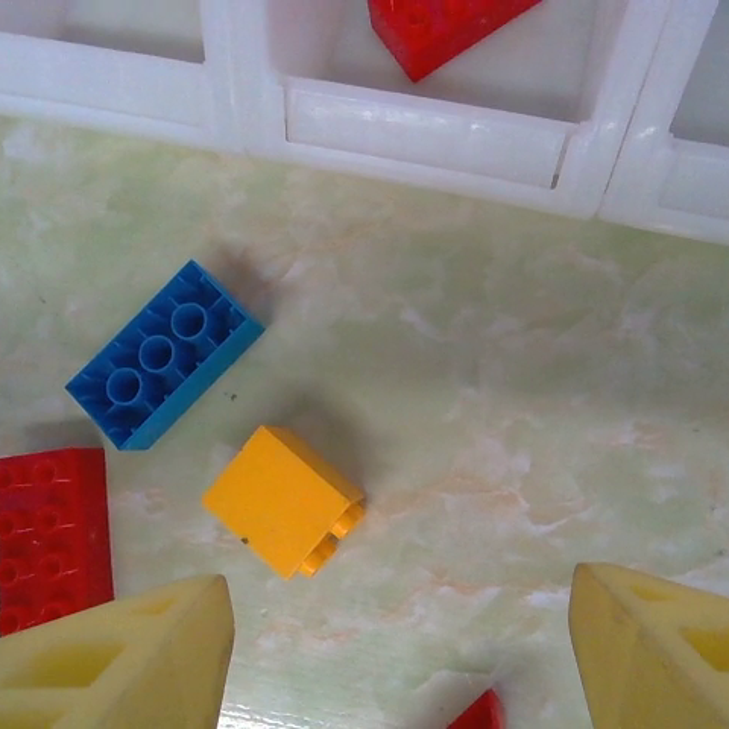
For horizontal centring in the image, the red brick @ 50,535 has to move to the right.
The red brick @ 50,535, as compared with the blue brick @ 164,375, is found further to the left in the image.
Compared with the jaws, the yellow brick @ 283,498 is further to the left in the image.
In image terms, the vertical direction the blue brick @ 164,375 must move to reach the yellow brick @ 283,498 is down.
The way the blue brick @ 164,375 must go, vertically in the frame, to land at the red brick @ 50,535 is down.
